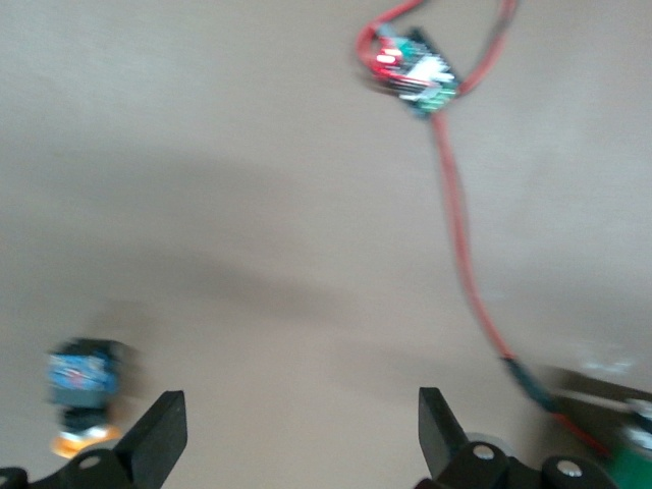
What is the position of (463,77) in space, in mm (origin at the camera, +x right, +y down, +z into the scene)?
(89, -114, 261)

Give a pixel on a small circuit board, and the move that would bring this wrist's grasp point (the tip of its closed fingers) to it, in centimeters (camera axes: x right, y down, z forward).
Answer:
(413, 72), offset (6.4, -17.4, 8.5)

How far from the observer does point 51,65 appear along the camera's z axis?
0.842ft

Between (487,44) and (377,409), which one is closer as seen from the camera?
(487,44)

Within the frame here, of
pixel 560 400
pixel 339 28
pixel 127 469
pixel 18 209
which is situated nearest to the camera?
pixel 127 469

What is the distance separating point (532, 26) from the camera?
0.254 m

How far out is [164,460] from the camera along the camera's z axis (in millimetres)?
130

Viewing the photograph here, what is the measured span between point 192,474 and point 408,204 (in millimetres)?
278

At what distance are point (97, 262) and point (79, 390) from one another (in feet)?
0.299

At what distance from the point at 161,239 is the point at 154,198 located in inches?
1.18

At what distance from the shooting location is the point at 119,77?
25.9 cm

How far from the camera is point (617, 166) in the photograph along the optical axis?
0.897 ft

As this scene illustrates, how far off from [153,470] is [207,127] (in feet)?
0.690

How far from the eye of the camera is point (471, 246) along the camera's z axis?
284mm

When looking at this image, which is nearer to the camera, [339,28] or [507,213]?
[339,28]

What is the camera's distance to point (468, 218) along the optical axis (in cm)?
28.0

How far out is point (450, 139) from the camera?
0.269 m

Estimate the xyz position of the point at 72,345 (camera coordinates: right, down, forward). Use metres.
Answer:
(-0.189, 0.071, 0.288)
